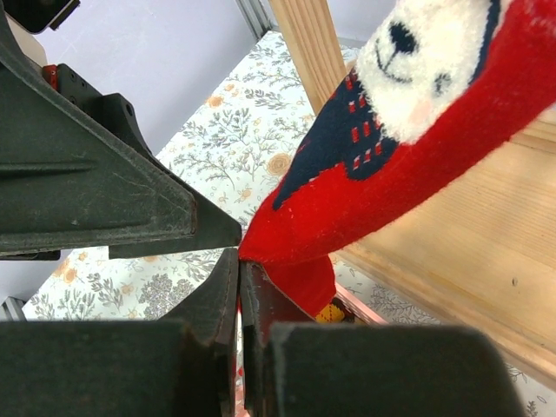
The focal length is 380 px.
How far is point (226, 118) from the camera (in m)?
0.672
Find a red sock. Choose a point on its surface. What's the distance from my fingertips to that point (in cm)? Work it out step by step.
Where the fingertips would meet: at (240, 259), depth ≈ 14.9 cm
Red sock: at (396, 139), depth ≈ 8.7 cm
Ahead = object depth − fingertip depth = 8.7 − 14.9 = -6.2 cm
Right of the fingertips ≈ 3.7 cm
Down from the fingertips ≈ -3.5 cm
Total distance = √(ahead² + right² + down²) = √((-6.2)² + 3.7² + (-3.5)²) = 8.0 cm
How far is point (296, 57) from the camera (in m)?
0.344
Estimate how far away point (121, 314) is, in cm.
55.9
